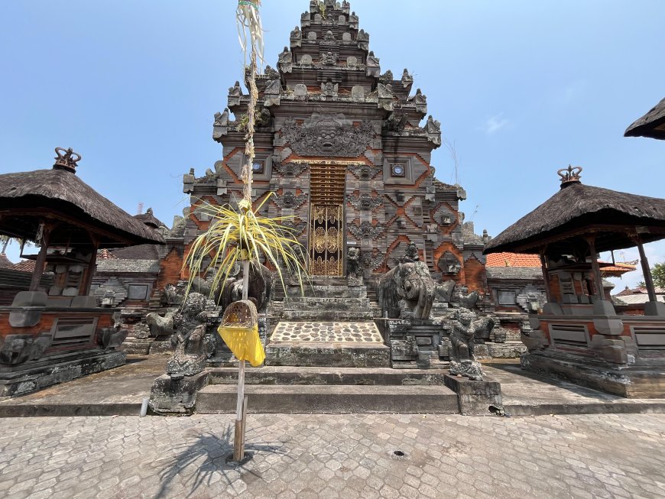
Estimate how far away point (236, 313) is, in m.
3.006
